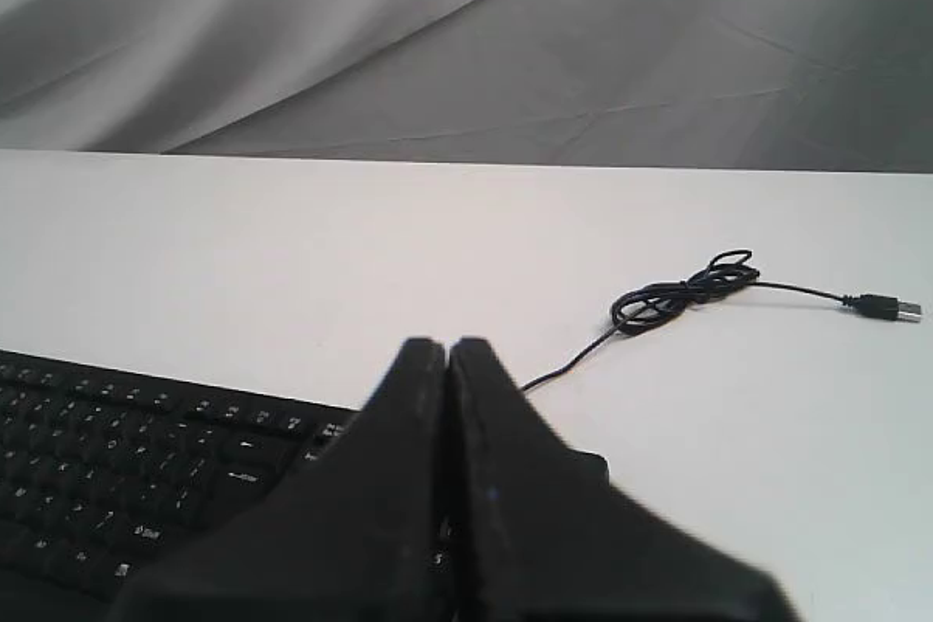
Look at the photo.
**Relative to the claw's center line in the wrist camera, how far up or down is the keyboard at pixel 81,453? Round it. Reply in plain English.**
Jog 17 cm down.

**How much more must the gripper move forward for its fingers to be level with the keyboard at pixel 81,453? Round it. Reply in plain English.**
Something like 22 cm.

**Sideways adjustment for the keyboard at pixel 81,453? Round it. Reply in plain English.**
18 cm to the left.

